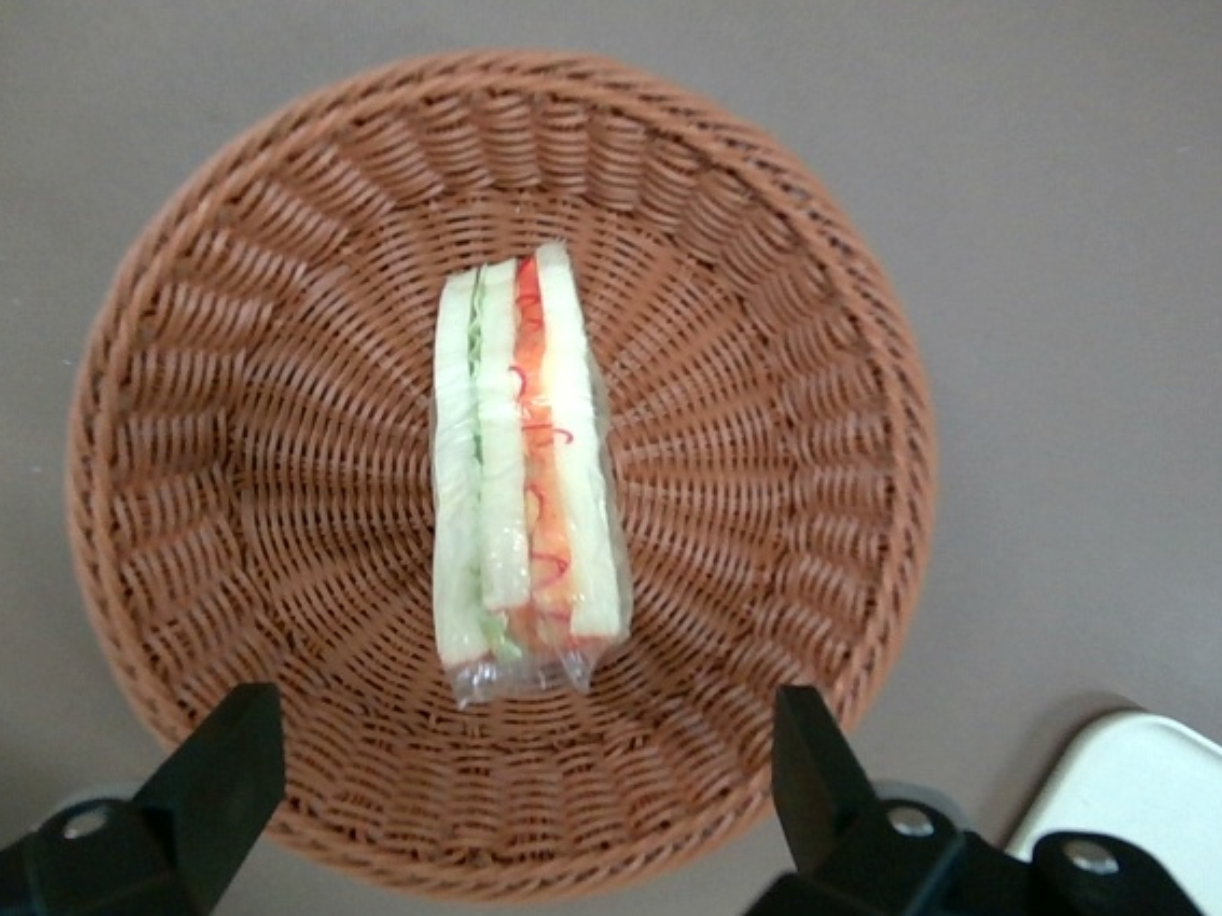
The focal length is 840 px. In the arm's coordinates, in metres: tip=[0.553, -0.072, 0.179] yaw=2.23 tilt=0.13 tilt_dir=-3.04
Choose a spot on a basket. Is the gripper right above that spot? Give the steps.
Basket: at (253, 494)
Where the gripper would land: (535, 621)
Error right in the picture ≈ -0.107 m
Error up in the picture ≈ 0.021 m
Picture right, in the arm's axes = (cos(yaw), sin(yaw)) = (cos(2.23), sin(2.23)) = (-0.612, 0.790)
Picture up, in the arm's axes = (-sin(yaw), cos(yaw)) = (-0.790, -0.612)
Move = error right · picture right + error up · picture up = -0.107 · (-0.612, 0.790) + 0.021 · (-0.790, -0.612) = (0.049, -0.097) m
Target = tip + move = (0.553, -0.072) + (0.049, -0.097) = (0.602, -0.169) m
Length of the move = √(0.049² + (-0.097)²) = 0.109 m
Lined up (within 0.02 m)? 0.109 ≥ 0.02, so no
